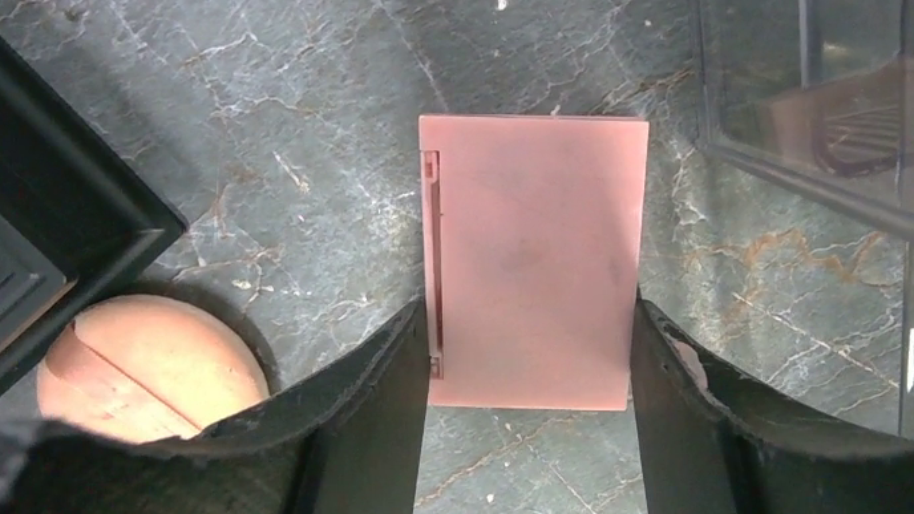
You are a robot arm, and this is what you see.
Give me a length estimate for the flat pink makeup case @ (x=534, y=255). 73 millimetres
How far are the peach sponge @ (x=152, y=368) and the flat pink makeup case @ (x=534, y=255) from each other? 101 millimetres
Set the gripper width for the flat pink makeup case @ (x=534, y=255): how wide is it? 50 millimetres
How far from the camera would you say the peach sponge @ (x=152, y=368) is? 143 millimetres
